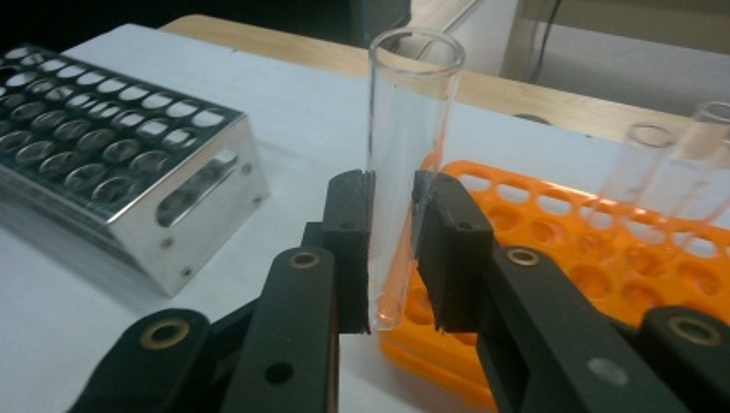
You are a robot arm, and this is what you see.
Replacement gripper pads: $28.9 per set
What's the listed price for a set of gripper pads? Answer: $28.9 per set
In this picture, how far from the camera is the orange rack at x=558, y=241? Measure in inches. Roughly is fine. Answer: 8
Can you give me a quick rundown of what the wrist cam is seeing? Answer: A black two-jaw gripper is holding an empty clear test tube upright. There's a silver metal rack with round holes on the left and an orange rack on the right with a few clear tubes standing in it. Everything sits on a pale work surface with a wood-coloured edge behind.
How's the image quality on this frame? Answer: It's a bit soft and dim, but the main objects are still easy to make out.
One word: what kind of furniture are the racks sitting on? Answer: Table
